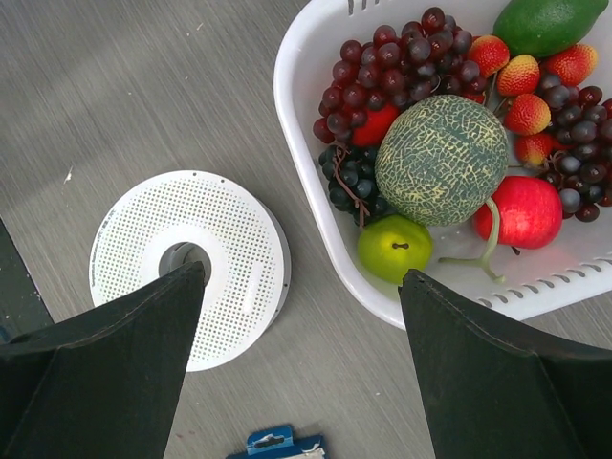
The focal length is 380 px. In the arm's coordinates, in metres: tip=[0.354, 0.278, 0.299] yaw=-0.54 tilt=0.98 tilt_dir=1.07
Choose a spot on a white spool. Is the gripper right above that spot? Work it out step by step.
White spool: pixel (229, 229)
Going straight down, the gripper lands at: (317, 271)
Offset right in the picture ~ -0.085 m
Offset up in the picture ~ 0.040 m
Picture right, in the arm's axes = (cos(yaw), sin(yaw)) = (cos(-0.54), sin(-0.54)) = (0.858, -0.514)
Picture up, in the arm's axes = (-sin(yaw), cos(yaw)) = (0.514, 0.858)
Move = offset right * picture right + offset up * picture up = -0.085 * (0.858, -0.514) + 0.040 * (0.514, 0.858) = (-0.052, 0.078) m
Goal = tip + move = (0.354, 0.278) + (-0.052, 0.078) = (0.302, 0.356) m
Distance to move = sqrt((-0.052)**2 + 0.078**2) = 0.094 m
Lined up (within 0.02 m)? 0.094 >= 0.02, so no
